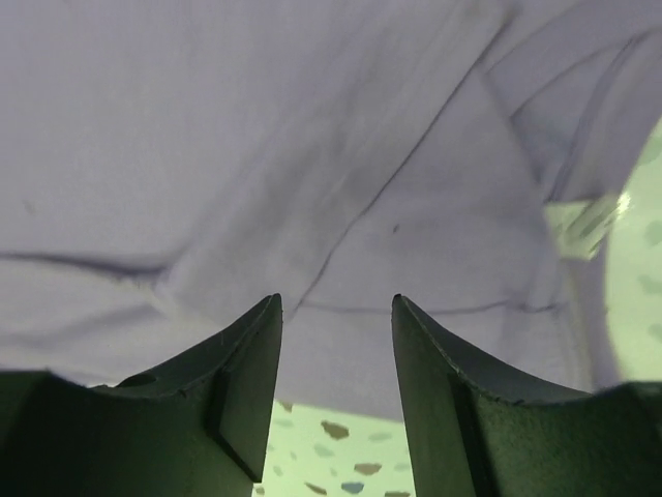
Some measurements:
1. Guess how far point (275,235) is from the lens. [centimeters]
approx. 21.8 centimeters
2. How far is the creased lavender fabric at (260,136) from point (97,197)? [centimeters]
approx. 11.4 centimeters
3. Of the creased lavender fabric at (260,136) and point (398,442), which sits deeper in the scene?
point (398,442)
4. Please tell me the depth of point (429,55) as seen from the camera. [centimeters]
approx. 16.3 centimeters
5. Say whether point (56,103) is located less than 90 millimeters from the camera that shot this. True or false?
false
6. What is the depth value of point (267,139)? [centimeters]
approx. 19.6 centimeters
